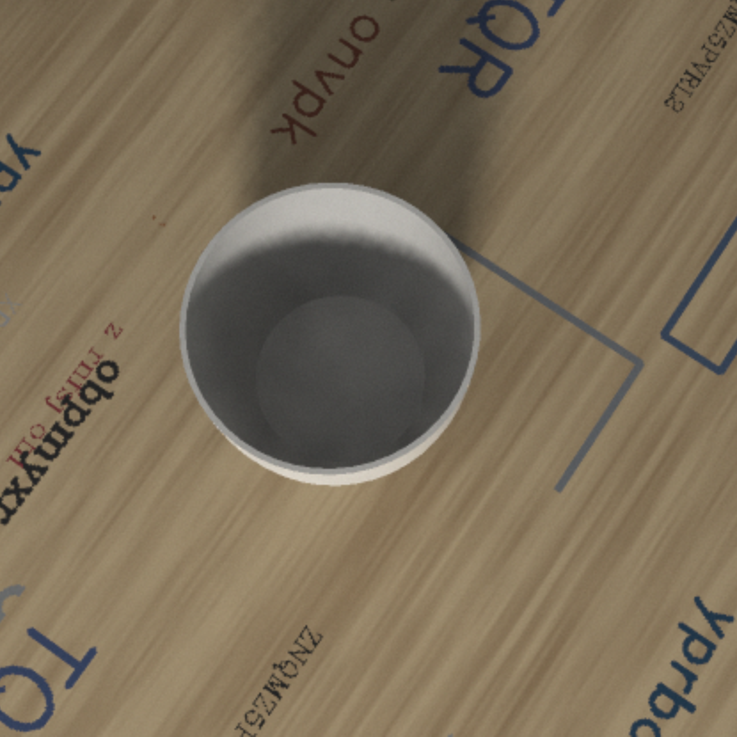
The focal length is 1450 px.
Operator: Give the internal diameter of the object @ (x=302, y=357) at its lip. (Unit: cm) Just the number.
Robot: 6.7
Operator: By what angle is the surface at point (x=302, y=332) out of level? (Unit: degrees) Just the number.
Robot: 0
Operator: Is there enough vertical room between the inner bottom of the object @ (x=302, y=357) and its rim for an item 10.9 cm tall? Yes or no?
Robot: no
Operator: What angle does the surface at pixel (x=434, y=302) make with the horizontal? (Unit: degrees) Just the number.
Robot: 76
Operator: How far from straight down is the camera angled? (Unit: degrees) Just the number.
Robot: 12
